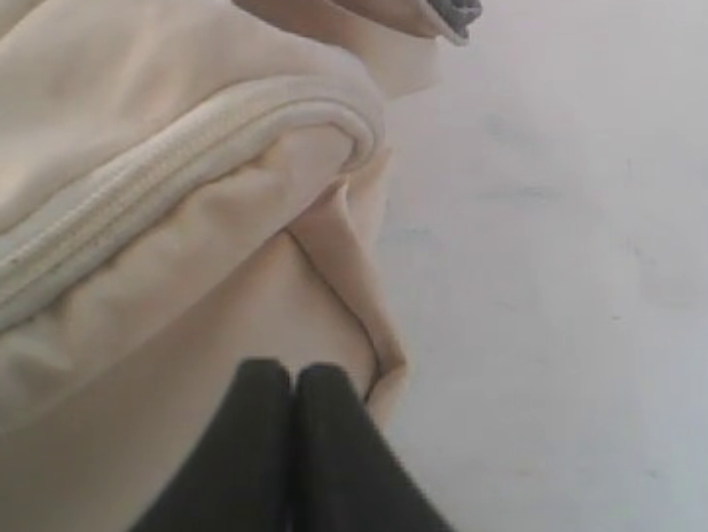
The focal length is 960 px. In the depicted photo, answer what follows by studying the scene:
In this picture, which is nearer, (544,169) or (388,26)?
(388,26)

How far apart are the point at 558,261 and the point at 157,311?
0.243 meters

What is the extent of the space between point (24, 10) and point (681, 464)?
9.38 inches

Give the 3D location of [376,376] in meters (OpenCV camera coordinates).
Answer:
(0.007, 0.037, 0.332)

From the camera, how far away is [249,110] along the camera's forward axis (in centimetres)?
17.6

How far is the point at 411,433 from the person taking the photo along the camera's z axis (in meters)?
0.315

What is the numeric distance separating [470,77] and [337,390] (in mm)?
392

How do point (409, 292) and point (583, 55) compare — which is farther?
point (583, 55)

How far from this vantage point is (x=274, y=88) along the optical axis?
0.182 metres

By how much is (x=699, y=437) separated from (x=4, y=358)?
9.42 inches

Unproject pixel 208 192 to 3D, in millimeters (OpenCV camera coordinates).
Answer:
(-26, -13, 170)

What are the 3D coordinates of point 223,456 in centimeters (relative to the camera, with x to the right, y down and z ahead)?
(-1.2, 1.8, 9.2)

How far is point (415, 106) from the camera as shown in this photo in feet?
1.505

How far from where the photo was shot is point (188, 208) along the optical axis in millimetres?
169

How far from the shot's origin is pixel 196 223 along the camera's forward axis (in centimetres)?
16.9

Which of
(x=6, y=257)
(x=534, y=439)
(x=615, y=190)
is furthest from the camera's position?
(x=615, y=190)

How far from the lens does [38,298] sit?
0.158 metres

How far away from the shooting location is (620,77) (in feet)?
1.609

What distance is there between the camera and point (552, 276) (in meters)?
0.375

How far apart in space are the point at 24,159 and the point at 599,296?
25.2 cm

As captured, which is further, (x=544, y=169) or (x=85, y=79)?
(x=544, y=169)

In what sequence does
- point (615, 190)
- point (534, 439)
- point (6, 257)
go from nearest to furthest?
point (6, 257), point (534, 439), point (615, 190)

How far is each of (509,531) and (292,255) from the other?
107mm
